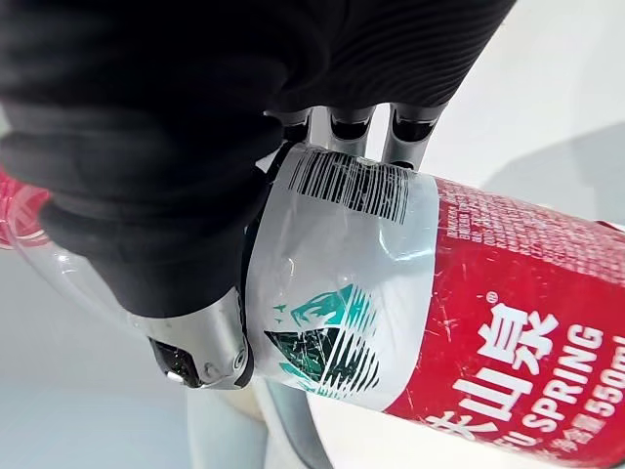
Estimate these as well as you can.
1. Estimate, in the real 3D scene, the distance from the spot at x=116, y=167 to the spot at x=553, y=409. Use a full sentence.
The distance of the spot at x=116, y=167 from the spot at x=553, y=409 is about 11.2 cm.
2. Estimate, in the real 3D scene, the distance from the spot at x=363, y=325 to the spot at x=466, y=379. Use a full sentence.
The distance of the spot at x=363, y=325 from the spot at x=466, y=379 is about 3.0 cm.
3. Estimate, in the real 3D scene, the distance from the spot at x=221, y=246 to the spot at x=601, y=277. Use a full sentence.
The distance of the spot at x=221, y=246 from the spot at x=601, y=277 is about 9.6 cm.
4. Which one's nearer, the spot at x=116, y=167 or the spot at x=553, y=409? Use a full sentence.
Checking the spot at x=116, y=167 against the spot at x=553, y=409, the one with less depth is the spot at x=116, y=167.
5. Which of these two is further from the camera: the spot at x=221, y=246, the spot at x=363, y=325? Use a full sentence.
Depth comparison of the spot at x=221, y=246 and the spot at x=363, y=325: the farther is the spot at x=363, y=325.
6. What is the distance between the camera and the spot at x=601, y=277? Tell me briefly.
The spot at x=601, y=277 is at a depth of 7.6 cm.
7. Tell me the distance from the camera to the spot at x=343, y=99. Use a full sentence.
The picture puts the spot at x=343, y=99 at a depth of 7.7 cm.
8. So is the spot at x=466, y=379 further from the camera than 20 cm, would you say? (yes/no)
no
